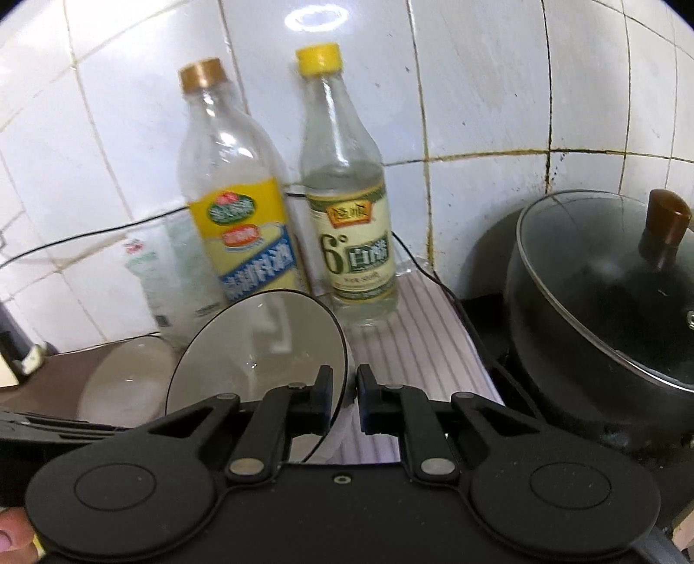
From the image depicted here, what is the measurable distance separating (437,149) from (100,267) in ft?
1.298

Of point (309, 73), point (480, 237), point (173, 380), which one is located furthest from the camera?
point (480, 237)

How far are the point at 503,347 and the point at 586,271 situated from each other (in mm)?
121

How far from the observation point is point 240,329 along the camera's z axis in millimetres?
192

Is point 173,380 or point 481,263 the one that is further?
point 481,263

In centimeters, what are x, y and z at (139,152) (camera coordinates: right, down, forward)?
(-19.2, -14.0, 24.0)

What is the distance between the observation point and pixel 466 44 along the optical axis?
8.25 inches

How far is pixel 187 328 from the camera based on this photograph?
0.302 metres

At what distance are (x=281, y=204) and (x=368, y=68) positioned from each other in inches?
5.64

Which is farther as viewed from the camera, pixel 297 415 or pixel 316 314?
pixel 316 314

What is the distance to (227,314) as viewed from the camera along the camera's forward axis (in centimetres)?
18.8

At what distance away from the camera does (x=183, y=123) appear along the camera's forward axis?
0.766ft

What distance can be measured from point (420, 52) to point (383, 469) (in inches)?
11.93

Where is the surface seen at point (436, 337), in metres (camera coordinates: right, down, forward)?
(0.087, 0.034, 0.289)

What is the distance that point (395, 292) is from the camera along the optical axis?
30.5 cm

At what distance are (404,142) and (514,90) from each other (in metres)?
0.134

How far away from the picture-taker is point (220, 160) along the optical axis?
0.693 feet

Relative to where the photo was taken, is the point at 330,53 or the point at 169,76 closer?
the point at 330,53

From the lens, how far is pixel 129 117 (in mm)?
216

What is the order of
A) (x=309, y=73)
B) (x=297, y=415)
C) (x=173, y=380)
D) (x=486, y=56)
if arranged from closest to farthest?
(x=297, y=415)
(x=173, y=380)
(x=309, y=73)
(x=486, y=56)

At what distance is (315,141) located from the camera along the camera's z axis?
22.5cm

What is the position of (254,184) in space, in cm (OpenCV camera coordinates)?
(-6.3, -8.4, 21.9)

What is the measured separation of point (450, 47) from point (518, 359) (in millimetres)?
276
